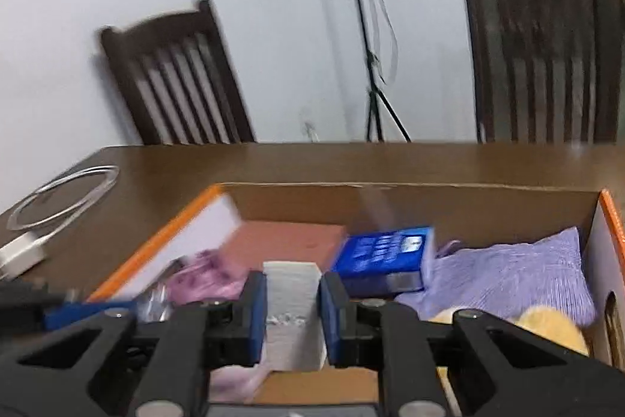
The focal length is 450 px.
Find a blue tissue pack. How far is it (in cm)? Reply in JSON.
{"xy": [383, 262], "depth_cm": 31.5}
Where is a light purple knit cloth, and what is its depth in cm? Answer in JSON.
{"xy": [500, 279], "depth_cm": 26.2}
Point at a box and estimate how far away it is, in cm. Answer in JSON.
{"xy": [480, 216], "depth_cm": 31.6}
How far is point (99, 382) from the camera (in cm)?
6.5
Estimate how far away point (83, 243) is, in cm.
50.8
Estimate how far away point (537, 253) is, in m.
0.27
